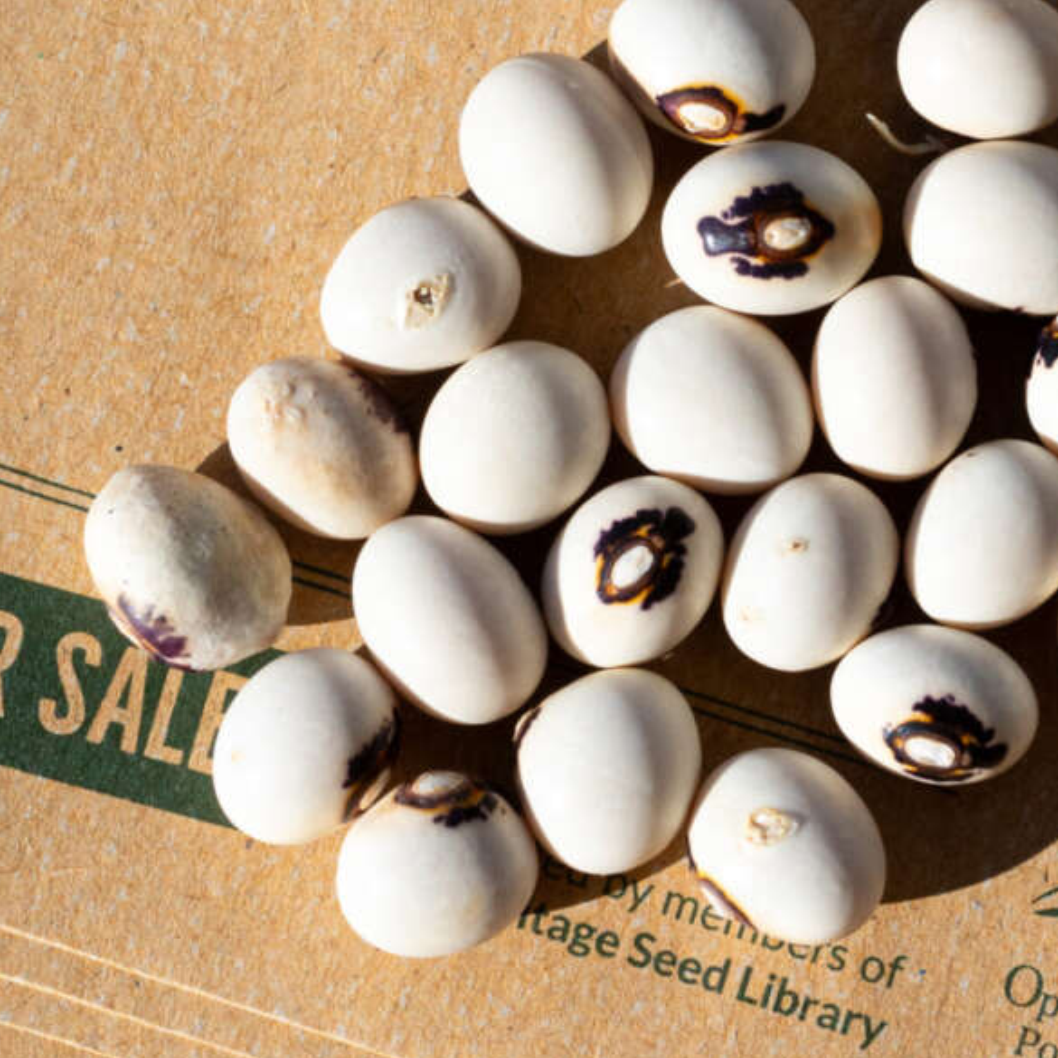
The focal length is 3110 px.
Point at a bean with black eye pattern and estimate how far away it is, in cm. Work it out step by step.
Pixel: (771, 228)
Edge pixels: (662, 230), (881, 225)
Size in the image = √((881 − 662)² + (230 − 225)²) = 219 px
Physical size ≈ 1.1 cm
Depth = focal length × physical size / size in the image = 3110 × 1.1 / 219 = 15.6 cm
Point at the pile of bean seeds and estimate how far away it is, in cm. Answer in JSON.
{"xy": [686, 456], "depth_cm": 15.6}
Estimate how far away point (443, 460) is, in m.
0.156
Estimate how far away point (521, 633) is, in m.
0.156
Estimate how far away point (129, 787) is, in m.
0.163
